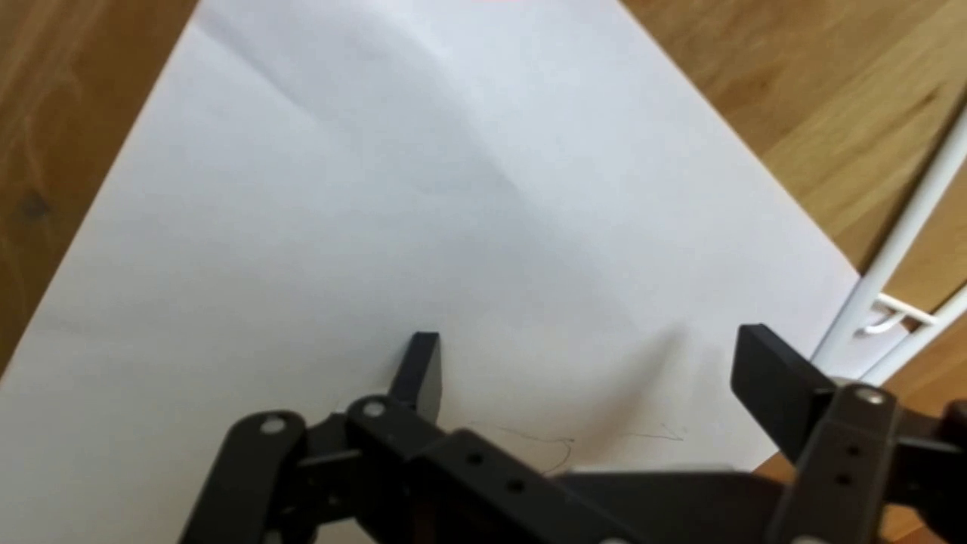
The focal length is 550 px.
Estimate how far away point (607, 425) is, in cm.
21.1
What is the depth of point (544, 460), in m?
0.216
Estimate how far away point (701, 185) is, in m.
0.152
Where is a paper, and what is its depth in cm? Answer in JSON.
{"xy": [455, 167], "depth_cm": 12.9}
